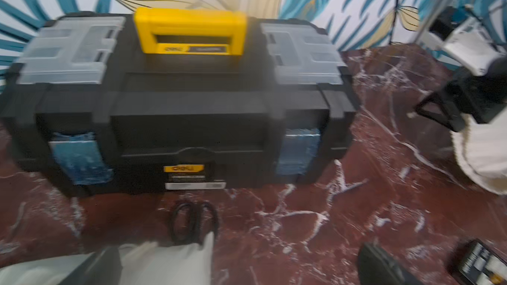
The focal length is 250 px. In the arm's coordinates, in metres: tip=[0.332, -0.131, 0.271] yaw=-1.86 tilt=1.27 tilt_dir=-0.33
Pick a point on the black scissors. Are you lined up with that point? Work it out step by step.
Black scissors: pixel (192, 221)
Spot straight below the gripper: below the image
Gap right in the image: about -0.037 m
Gap up in the image: about 0.123 m
Image right, in the arm's axes = (cos(yaw), sin(yaw)) = (cos(-1.86), sin(-1.86)) = (-0.285, -0.958)
Image up, in the arm's axes = (-sin(yaw), cos(yaw)) = (0.958, -0.285)
Move = gap right * image right + gap up * image up = -0.037 * (-0.285, -0.958) + 0.123 * (0.958, -0.285) = (0.128, 0.000) m
New position = tip + move = (0.332, -0.131) + (0.128, 0.000) = (0.460, -0.131) m
Distance to move = sqrt(0.128^2 + 0.000^2) = 0.128 m
Lined up (within 0.02 m)? 0.128 >= 0.02, so no
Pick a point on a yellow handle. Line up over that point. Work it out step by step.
Yellow handle: pixel (190, 21)
Spot straight below the gripper: below the image
Gap right in the image: about -0.048 m
Gap up in the image: about 0.229 m
Image right, in the arm's axes = (cos(yaw), sin(yaw)) = (cos(-1.86), sin(-1.86)) = (-0.285, -0.958)
Image up, in the arm's axes = (-sin(yaw), cos(yaw)) = (0.958, -0.285)
Move = gap right * image right + gap up * image up = -0.048 * (-0.285, -0.958) + 0.229 * (0.958, -0.285) = (0.233, -0.019) m
New position = tip + move = (0.332, -0.131) + (0.233, -0.019) = (0.565, -0.150) m
Distance to move = sqrt(0.233^2 + (-0.019)^2) = 0.234 m
Lined up before the move (within 0.02 m)? 0.234 >= 0.02, so no
